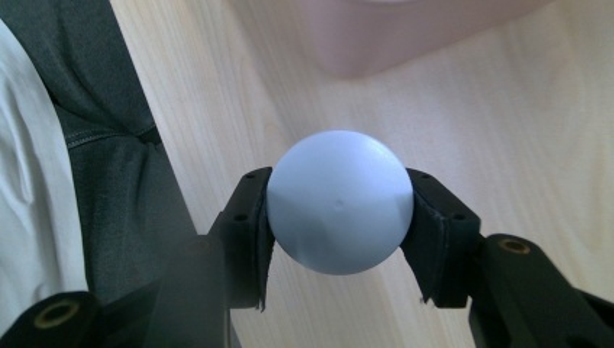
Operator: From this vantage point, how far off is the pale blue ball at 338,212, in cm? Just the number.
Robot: 8.3
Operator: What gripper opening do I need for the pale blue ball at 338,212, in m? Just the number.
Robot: 0.040
